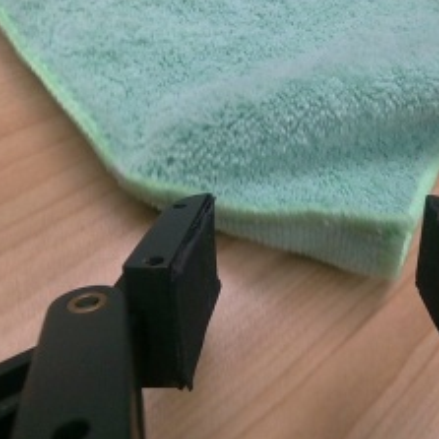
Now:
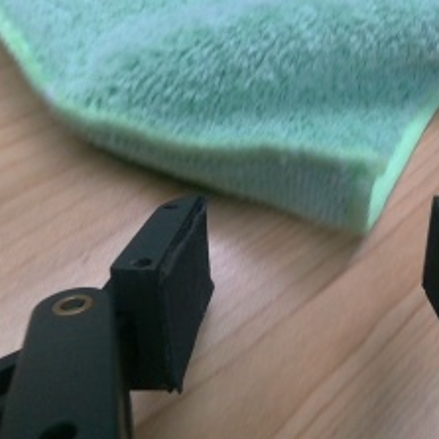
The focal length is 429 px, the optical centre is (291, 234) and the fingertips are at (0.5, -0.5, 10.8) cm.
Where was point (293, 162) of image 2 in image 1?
[335, 224]
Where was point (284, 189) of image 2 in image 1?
[324, 245]
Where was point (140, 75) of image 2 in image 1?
[193, 147]
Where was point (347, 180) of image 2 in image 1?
[382, 238]
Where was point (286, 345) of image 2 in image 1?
[328, 380]
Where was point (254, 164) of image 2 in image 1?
[300, 225]
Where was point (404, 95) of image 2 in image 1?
[418, 146]
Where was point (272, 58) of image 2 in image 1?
[306, 125]
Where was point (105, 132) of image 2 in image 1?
[166, 200]
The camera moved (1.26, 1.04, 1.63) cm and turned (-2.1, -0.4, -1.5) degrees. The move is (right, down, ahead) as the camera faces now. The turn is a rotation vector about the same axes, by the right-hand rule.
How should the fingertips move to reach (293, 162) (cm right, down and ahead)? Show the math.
Match in image 1: (335, 224)
Lens distortion: small
Without the rotation = (335, 224) rotated by (2.1, 0.4, 1.5) degrees = (339, 209)
Disparity in y = 209 - 162 = 47 px
Pixels from centre = 209 - 234 = -25 px
Depth = (focal length * move down - pixels from centre * move ahead) / disparity = (429 * 1.04 - (-25) * 1.63) / 47 = (446.16 - (-40.75)) / 47 = 486.91 / 47 = 10.4 cm
Right of the camera = (x - centre x) * depth / focal length = (293 - 291) * 10.4 / 429 = 0.0 cm
Down from the camera = (y - centre y) * depth / focal length = (162 - 234) * 10.4 / 429 = -1.7 cm
From the fingertips = (right, down, depth) - fingertips = (0.0, -1.7, 10.4) - (0.5, -0.5, 10.8) = (-0.5, -1.2, -0.4) cm
If I closed now, would that point be between the fingertips? maybe
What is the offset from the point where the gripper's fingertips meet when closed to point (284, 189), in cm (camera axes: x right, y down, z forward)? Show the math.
Match in image 1: (324, 245)
Lens distortion: small
Without the rotation = (324, 245) rotated by (2.1, 0.4, 1.5) degrees = (327, 230)
Disparity in x = 327 - 284 = 43 px
Pixels from centre = 327 - 291 = 36 px
Depth = (focal length * move right - pixels from centre * move ahead) / disparity = (429 * 1.26 - 36 * 1.63) / 43 = (540.54 - 58.68) / 43 = 481.86 / 43 = 11.2 cm
Right of the camera = (x - centre x) * depth / focal length = (284 - 291) * 11.2 / 429 = -0.2 cm
Down from the camera = (y - centre y) * depth / focal length = (189 - 234) * 11.2 / 429 = -1.2 cm
From the fingertips = (right, down, depth) - fingertips = (-0.2, -1.2, 11.2) - (0.5, -0.5, 10.8) = (-0.7, -0.7, 0.4) cm
If I closed now, would that point be between the fingertips? maybe
